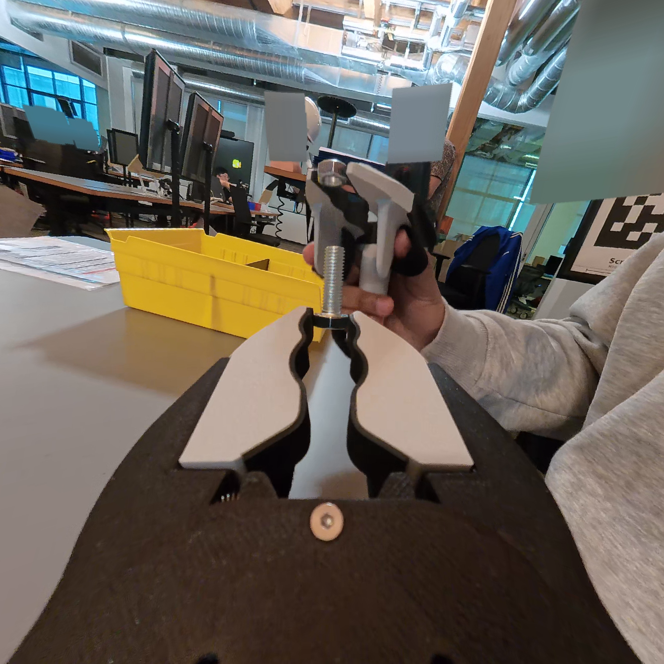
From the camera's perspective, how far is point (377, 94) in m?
4.09

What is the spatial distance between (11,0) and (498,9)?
7004 millimetres

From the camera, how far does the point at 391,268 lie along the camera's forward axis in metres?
0.21

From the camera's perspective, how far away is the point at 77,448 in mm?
190

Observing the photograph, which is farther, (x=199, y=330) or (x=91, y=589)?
(x=199, y=330)

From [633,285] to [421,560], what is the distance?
36.4cm

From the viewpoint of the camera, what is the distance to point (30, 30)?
15.094ft

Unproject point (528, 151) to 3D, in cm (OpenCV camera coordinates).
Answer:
(322.7, -295.5, 457.3)

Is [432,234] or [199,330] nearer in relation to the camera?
[432,234]

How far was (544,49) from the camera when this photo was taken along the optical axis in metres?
2.41

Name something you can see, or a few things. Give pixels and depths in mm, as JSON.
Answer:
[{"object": "silver hex nut", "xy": [330, 172], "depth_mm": 142}, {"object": "silver bolt", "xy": [333, 280], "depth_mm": 126}, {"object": "yellow bin", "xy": [215, 280], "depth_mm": 347}, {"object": "grey table", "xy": [72, 395], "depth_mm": 230}, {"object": "printed sheet", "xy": [57, 258], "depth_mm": 507}, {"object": "grey sleeve", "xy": [538, 359], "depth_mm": 282}]

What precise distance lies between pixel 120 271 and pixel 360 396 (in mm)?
414

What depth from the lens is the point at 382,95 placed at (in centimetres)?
405.8

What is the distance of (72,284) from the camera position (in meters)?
0.42

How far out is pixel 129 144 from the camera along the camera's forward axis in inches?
112.71

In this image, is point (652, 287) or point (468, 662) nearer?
point (468, 662)

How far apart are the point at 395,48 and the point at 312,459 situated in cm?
509.9

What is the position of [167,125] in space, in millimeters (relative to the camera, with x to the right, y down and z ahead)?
(-562, -706, 952)
